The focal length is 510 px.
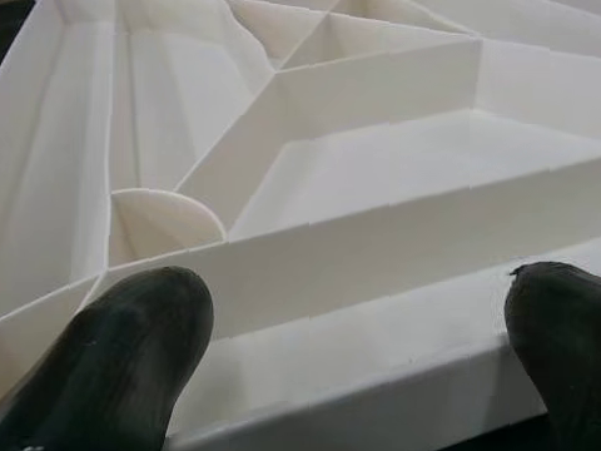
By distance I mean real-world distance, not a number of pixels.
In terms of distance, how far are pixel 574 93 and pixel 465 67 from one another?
5.0cm

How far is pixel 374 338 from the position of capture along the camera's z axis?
13.9cm

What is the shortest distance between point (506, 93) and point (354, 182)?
3.63 inches

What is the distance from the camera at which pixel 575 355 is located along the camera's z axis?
0.077 meters

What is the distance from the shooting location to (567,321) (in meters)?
0.079

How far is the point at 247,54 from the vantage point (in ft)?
0.923

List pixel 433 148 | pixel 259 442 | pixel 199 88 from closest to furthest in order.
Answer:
pixel 259 442 < pixel 433 148 < pixel 199 88

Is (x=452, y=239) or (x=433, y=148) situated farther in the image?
(x=433, y=148)

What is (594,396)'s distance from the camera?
72mm

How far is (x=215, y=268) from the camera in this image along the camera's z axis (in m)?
0.128

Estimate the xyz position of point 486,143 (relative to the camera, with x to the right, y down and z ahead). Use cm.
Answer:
(8.3, -3.6, 22.6)

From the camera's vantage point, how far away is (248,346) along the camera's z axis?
0.140 meters

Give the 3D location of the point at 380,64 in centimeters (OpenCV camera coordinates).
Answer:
(3.6, -7.2, 23.0)

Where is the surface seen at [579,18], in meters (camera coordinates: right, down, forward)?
(0.148, -0.110, 0.271)

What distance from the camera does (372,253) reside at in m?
0.139

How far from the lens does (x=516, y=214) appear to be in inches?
5.77

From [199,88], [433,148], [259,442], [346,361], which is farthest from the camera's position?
[199,88]

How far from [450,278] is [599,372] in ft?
0.268

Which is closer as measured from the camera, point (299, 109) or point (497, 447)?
point (497, 447)

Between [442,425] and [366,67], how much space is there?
167mm

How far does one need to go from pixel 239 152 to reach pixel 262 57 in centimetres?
7.9

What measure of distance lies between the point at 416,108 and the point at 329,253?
0.134m

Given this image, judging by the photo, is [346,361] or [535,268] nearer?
[535,268]
